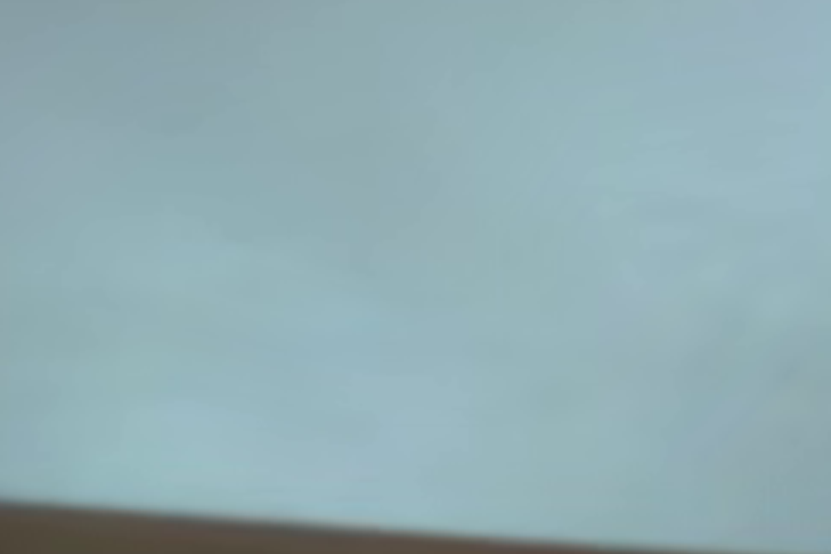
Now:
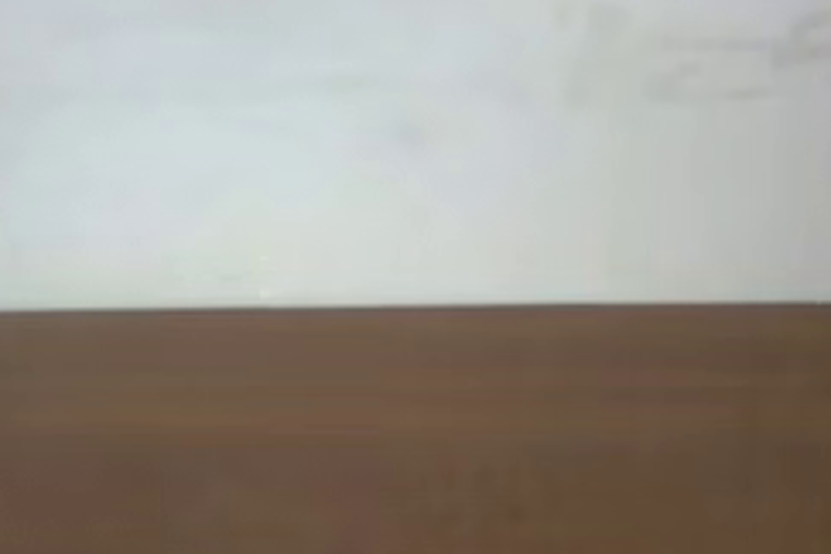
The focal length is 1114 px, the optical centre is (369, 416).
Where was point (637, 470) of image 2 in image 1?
out of view
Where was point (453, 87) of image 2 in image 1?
[580, 363]
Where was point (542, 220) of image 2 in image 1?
[656, 481]
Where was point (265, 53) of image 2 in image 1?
[411, 322]
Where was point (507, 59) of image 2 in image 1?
[631, 344]
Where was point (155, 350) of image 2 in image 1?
out of view
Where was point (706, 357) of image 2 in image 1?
out of view
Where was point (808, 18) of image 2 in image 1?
out of view
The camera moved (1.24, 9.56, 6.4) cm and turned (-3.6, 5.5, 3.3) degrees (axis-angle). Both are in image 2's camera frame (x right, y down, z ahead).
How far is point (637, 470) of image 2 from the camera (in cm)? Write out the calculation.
In image 1: out of view, so can't triangulate
Depth ≈ 46.3 cm
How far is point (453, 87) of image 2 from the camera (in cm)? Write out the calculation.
In image 1: (580, 363)
Lens distortion: small
Corrected for the turn = (580, 363) rotated by (3.6, -5.5, -3.3) degrees = (466, 285)
Shift in y = 285 - 87 = 198 px
Pixels from centre = 285 - 416 = -131 px
Depth = (focal length * move down - pixels from centre * move ahead) / shift = (1114 * 9.56 - (-131) * 6.4) / 198 = (10649.84 - (-838.4)) / 198 = 11488.24 / 198 = 58.0 cm
